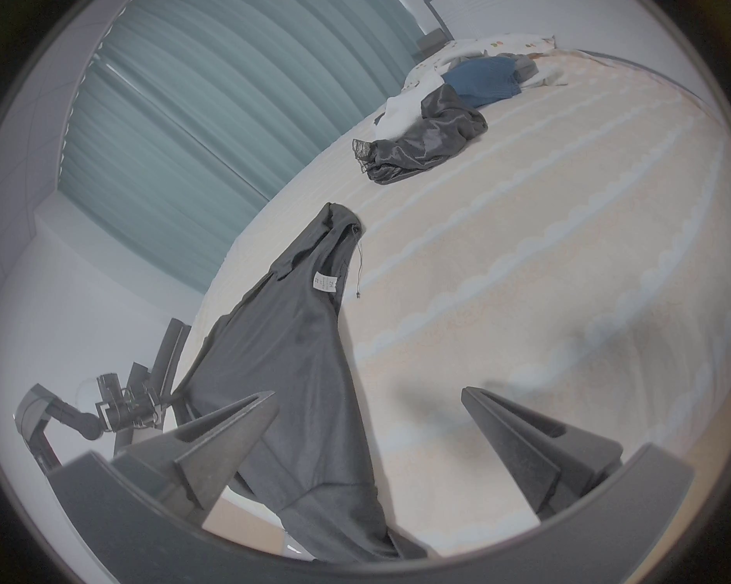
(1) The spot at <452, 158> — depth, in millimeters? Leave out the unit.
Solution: 238
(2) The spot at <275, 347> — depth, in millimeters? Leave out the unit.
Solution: 243
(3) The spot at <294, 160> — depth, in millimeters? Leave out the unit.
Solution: 1312
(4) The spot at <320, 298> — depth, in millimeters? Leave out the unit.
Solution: 233
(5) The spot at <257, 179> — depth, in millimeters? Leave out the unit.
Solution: 1363
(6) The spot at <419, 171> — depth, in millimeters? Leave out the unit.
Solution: 265
